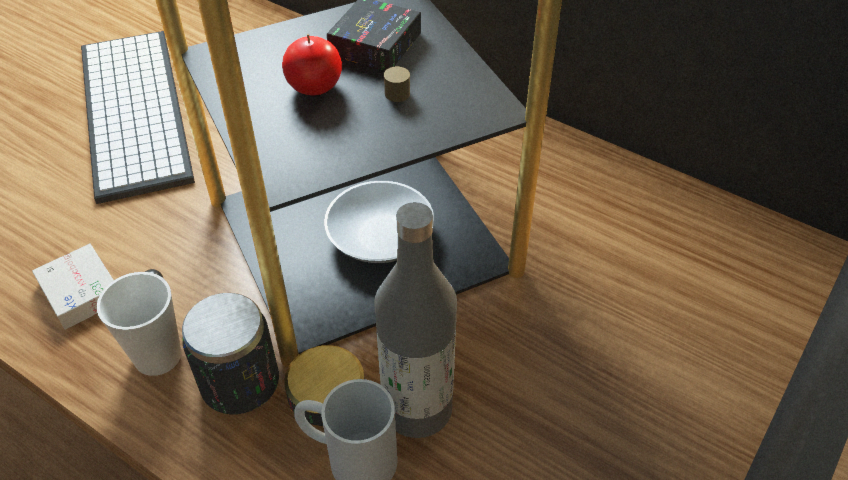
(1) check: width of the bottle < 9.5 cm? True or false?
Solution: true
(2) Which of the bowl and the mug at x=356, y=421 is at the greater distance from the camera?
Solution: bowl
(3) From where this photo was taken, how far away is the cylinder at x=397, y=84, in cm? Leave out the unit.
Solution: 85.3
